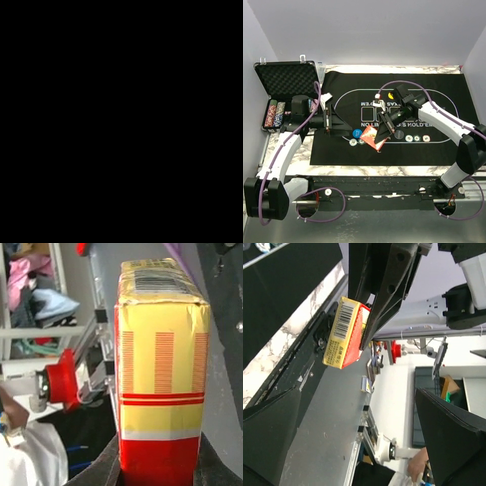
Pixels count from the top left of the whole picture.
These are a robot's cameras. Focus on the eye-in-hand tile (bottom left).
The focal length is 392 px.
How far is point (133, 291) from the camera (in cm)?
8.9
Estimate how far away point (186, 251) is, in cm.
51.0
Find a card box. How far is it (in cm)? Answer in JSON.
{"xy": [158, 385], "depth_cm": 8.8}
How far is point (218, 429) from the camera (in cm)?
49.0
